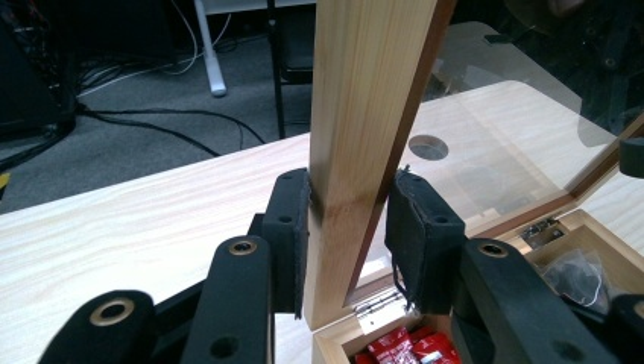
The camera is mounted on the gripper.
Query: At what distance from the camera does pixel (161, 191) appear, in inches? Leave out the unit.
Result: 13.9
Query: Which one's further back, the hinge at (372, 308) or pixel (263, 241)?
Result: hinge at (372, 308)
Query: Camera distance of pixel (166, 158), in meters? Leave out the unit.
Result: 1.308
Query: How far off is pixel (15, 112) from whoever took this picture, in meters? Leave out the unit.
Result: 1.232
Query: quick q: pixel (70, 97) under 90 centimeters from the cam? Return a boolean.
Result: False
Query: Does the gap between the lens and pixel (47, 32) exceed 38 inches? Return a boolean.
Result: True
